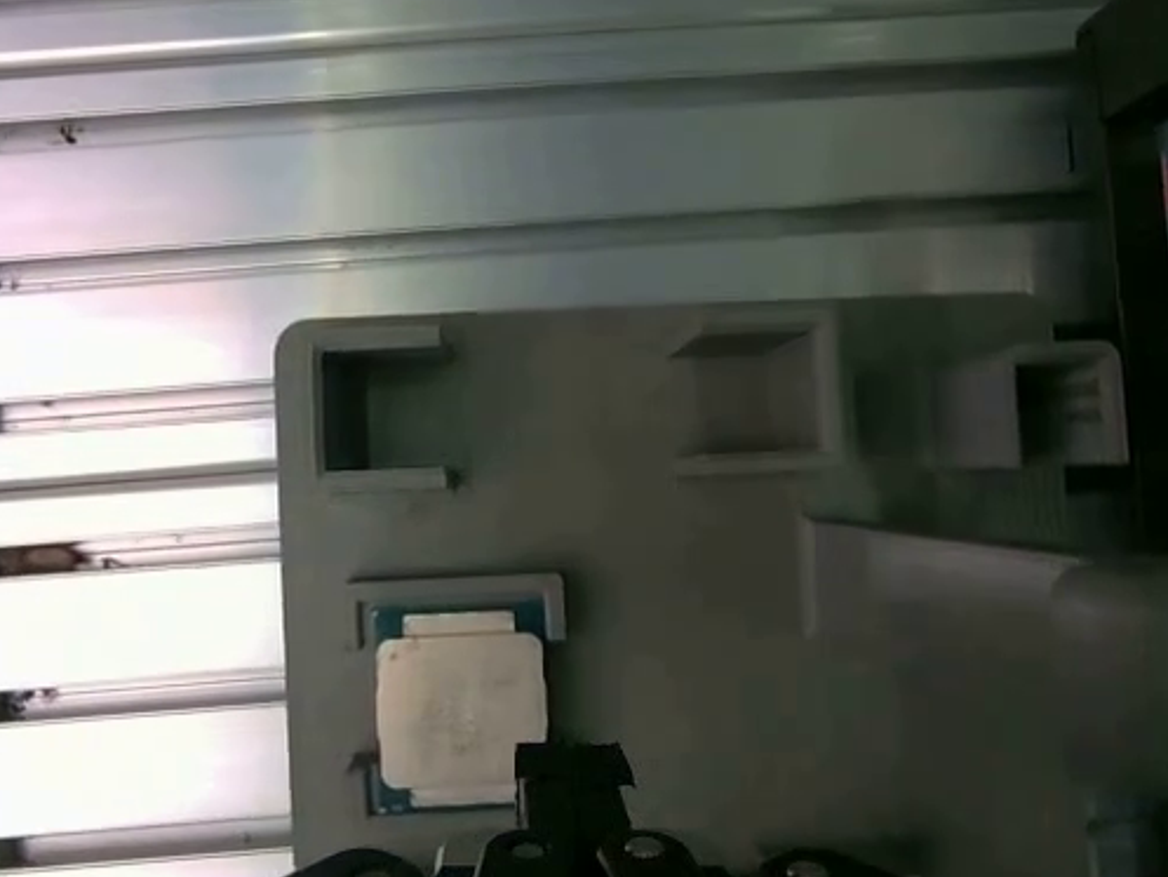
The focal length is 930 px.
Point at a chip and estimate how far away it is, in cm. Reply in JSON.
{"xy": [459, 718], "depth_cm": 23.6}
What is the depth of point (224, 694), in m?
0.26
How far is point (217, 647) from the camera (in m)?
0.26
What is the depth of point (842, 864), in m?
0.11
